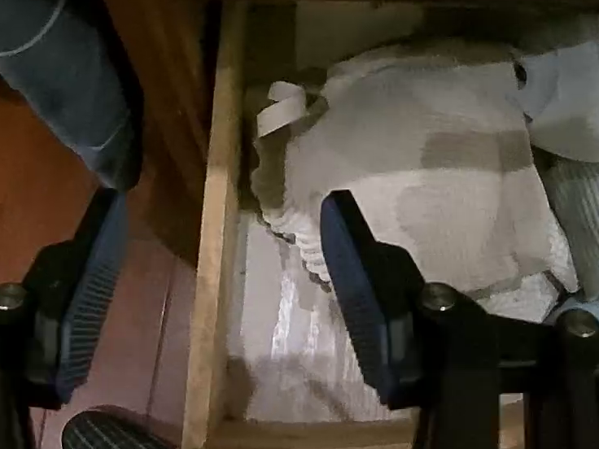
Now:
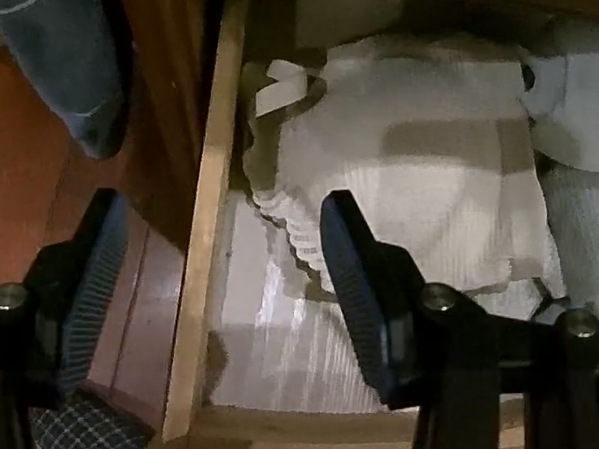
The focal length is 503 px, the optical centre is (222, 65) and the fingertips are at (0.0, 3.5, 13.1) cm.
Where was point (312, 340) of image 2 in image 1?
[329, 351]
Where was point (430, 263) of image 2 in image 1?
[433, 264]
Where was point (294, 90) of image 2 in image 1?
[294, 109]
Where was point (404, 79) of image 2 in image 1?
[399, 88]
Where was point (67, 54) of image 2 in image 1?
[73, 90]
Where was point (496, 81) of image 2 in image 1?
[489, 82]
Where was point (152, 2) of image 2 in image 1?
[147, 35]
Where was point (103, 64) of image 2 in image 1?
[110, 98]
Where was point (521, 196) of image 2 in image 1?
[522, 192]
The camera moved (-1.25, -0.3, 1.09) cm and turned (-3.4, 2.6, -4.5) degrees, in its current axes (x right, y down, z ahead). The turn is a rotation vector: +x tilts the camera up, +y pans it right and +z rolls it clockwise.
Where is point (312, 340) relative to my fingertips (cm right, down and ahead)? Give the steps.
In image 1: (329, 351)
Lens distortion: noticeable, but triangulation still works here
With the camera's turn undone = (329, 351) rotated by (3.4, -2.6, 4.5) degrees = (282, 317)
Disparity in x = 282 − 312 = -30 px
Pixels from centre = 282 − 222 = 60 px
Depth = (focal length × move right − pixels from centre × move ahead) ÷ disparity = (503 × (-1.25) − 60 × 1.09) ÷ (-30) = (-628.75 − 65.4) ÷ (-30) = -694.15 ÷ (-30) = 23.1 cm
Right of the camera ≈ 4.7 cm
Down from the camera ≈ 14.3 cm
Offset = (right, down, depth) − fingertips = (4.7, 14.3, 23.1) − (0.0, 3.5, 13.1) = (4.7, 10.8, 10.0) cm
If I closed now, would that point be between the fingertips? no
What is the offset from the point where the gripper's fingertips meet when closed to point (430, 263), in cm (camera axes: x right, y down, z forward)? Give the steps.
In image 1: (433, 264)
Lens distortion: noticeable, but triangulation still works here
With the camera's turn undone = (433, 264) rotated by (3.4, -2.6, 4.5) degrees = (388, 242)
Disparity in x = 388 − 430 = -42 px
Pixels from centre = 388 − 222 = 166 px
Depth = (focal length × move right − pixels from centre × move ahead) ÷ disparity = (503 × (-1.25) − 166 × 1.09) ÷ (-42) = (-628.75 − 180.94) ÷ (-42) = -809.69 ÷ (-42) = 19.3 cm
Right of the camera ≈ 9.0 cm
Down from the camera ≈ 8.6 cm
Offset = (right, down, depth) − fingertips = (9.0, 8.6, 19.3) − (0.0, 3.5, 13.1) = (9.0, 5.1, 6.2) cm
If I closed now, would that point be between the fingertips? no
